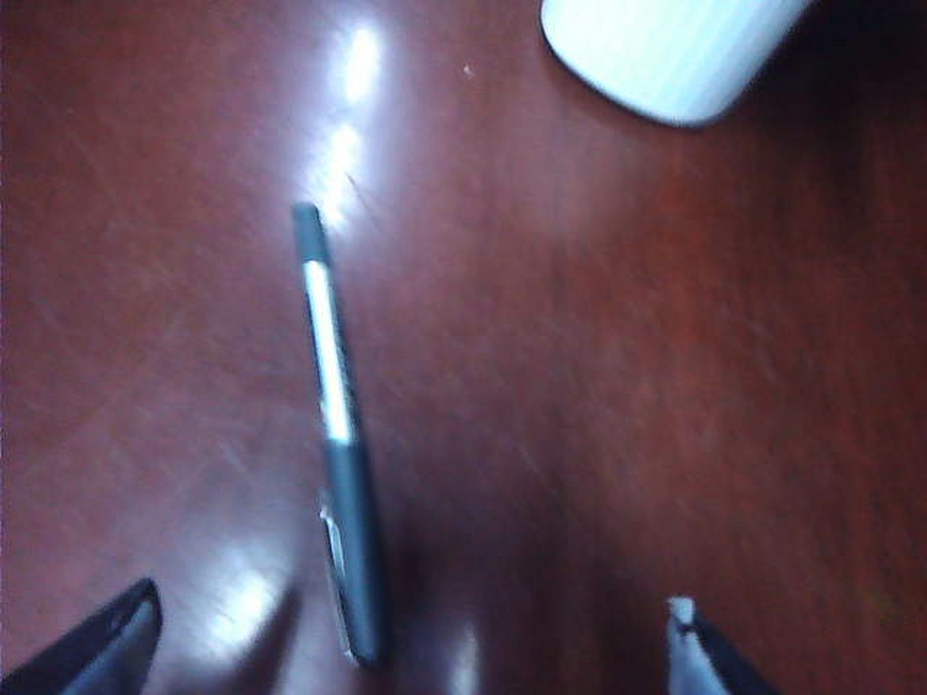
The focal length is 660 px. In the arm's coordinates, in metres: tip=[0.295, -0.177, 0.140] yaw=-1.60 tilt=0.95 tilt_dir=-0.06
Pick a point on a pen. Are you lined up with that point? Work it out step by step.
Pen: at (349, 506)
Spot straight below the gripper: (419, 635)
Offset right in the image ≈ -0.021 m
Offset up in the image ≈ 0.031 m
Image right, in the arm's axes = (cos(yaw), sin(yaw)) = (cos(-1.60), sin(-1.60)) = (-0.029, -1.000)
Image up, in the arm's axes = (-sin(yaw), cos(yaw)) = (1.000, -0.029)
Move = offset right · image right + offset up · image up = -0.021 · (-0.029, -1.000) + 0.031 · (1.000, -0.029) = (0.032, 0.020) m
Goal = tip + move = (0.295, -0.177) + (0.032, 0.020) = (0.327, -0.157) m
Distance to move = √(0.032² + 0.020²) = 0.038 m
Lined up (within 0.02 m)? 0.038 ≥ 0.02, so no
